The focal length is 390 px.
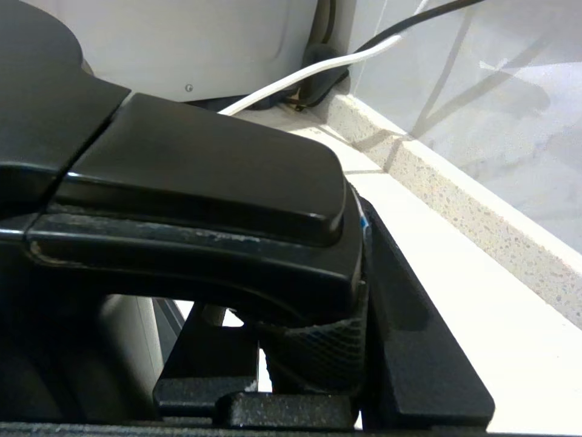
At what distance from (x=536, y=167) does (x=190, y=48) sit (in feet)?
1.114

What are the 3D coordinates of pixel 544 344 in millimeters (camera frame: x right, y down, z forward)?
(198, 99, 312)

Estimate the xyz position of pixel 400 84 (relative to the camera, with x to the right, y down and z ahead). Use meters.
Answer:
(0.117, -0.145, 0.426)

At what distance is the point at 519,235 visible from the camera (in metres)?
0.355

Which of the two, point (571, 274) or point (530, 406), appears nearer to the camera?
point (530, 406)

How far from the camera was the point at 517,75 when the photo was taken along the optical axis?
33.6cm

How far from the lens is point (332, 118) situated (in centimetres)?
49.8

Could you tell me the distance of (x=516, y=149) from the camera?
0.353 meters

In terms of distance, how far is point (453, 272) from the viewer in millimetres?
353

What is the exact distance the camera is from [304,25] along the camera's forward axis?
0.454m

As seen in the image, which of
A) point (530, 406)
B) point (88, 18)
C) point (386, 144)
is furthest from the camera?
point (386, 144)

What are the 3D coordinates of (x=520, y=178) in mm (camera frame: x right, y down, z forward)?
(205, -36, 357)

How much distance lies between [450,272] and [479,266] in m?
0.035

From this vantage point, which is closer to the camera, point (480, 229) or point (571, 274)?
point (571, 274)

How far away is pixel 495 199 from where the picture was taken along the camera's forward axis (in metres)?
0.375

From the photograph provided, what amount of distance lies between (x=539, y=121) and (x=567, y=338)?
17.9cm

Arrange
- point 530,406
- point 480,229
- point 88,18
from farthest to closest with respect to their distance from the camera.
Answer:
point 480,229, point 88,18, point 530,406

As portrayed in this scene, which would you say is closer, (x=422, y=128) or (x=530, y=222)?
(x=530, y=222)

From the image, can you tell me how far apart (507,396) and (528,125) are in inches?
8.62

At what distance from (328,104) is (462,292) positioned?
11.05 inches

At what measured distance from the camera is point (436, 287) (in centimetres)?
33.4

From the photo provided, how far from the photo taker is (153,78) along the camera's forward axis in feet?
1.251

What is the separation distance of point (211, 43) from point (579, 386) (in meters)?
0.431
